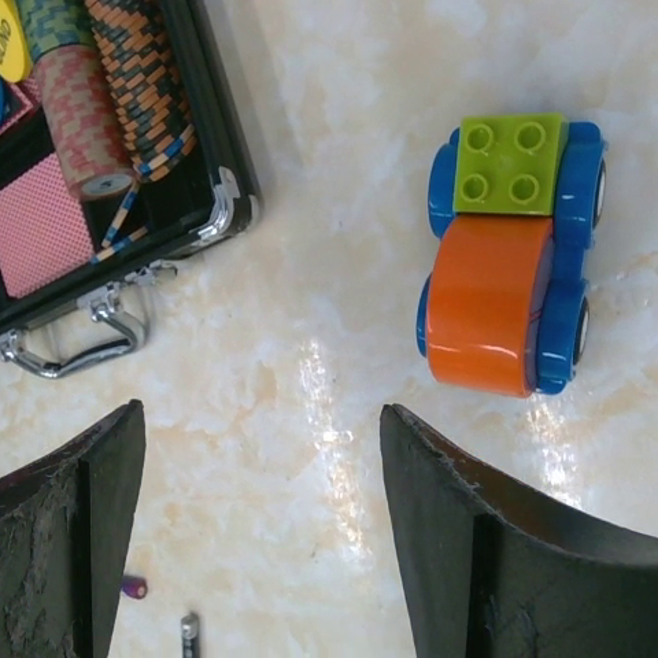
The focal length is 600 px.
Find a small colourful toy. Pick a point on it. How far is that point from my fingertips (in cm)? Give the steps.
Where the fingertips would meet: pixel (261, 415), depth ≈ 14.9 cm
Small colourful toy: pixel (517, 172), depth ≈ 19.3 cm
Ahead = object depth - fingertip depth = 19.3 - 14.9 = 4.4 cm
Right of the fingertips ≈ 8.3 cm
Down from the fingertips ≈ -7.3 cm
Distance = √(ahead² + right² + down²) = √(4.4² + 8.3² + (-7.3)²) = 11.9 cm
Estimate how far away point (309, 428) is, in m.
0.296
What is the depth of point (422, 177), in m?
0.249
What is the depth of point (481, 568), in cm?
7.9
